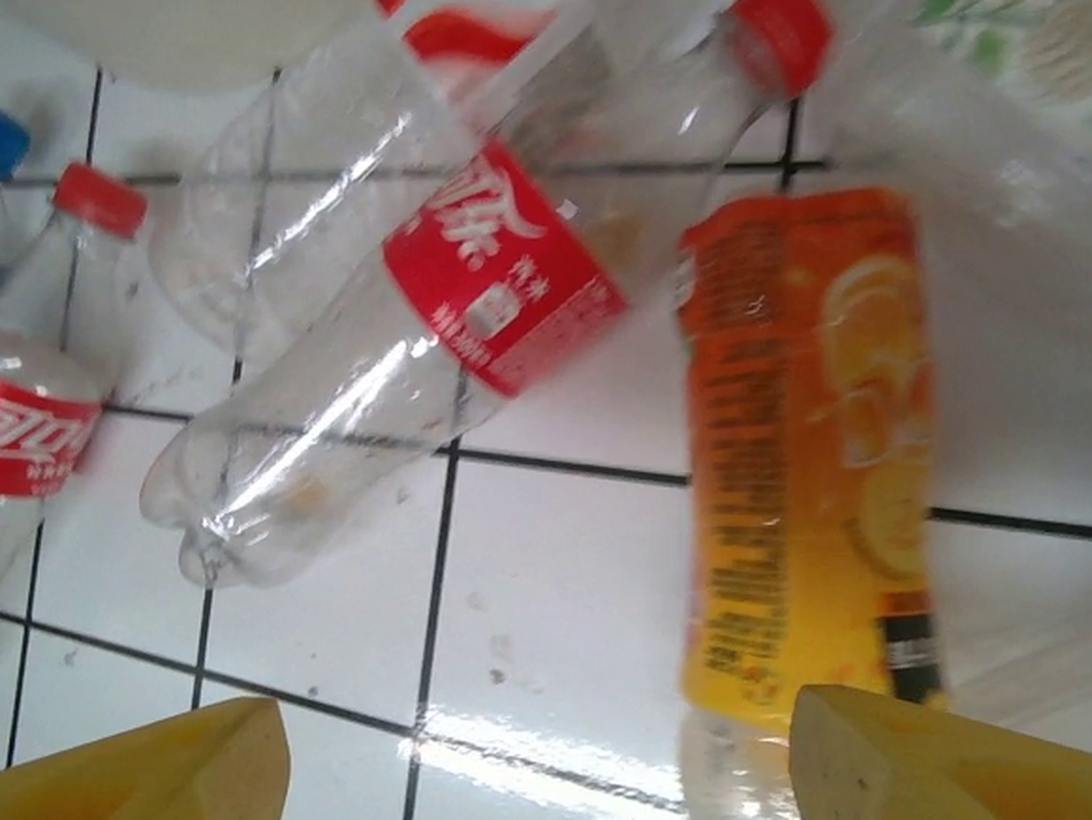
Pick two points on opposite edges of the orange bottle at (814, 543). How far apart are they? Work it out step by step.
True size ≈ 5.1 cm
Opposite edges: (697, 543), (924, 543)
Apparent size = 924 - 697 = 227 px
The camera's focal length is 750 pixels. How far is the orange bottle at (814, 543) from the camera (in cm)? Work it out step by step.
Distance from the camera = focal length × true size / apparent size = 750 × 5.1 / 227 = 16.9 cm
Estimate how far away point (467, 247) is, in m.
0.194
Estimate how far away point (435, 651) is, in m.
0.259
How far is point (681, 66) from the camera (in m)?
0.227
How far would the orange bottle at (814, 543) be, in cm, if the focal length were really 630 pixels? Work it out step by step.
Distance from the camera = focal length × true size / apparent size = 630 × 5.1 / 227 = 14.2 cm
